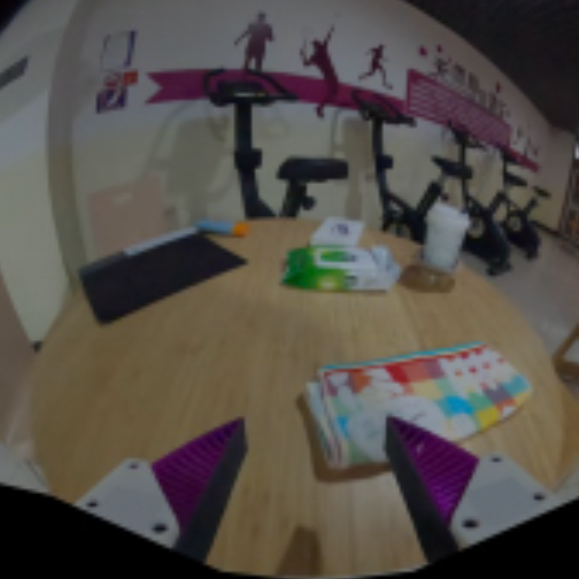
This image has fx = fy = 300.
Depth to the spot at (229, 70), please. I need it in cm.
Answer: 157.7 centimetres
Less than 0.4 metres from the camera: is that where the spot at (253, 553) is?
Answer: yep
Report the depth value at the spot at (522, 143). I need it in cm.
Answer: 339.9 centimetres
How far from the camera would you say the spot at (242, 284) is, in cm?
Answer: 54.3 centimetres
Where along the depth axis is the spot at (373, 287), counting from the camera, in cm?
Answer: 53.1 centimetres
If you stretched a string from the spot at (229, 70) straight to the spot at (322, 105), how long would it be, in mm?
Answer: 788 millimetres
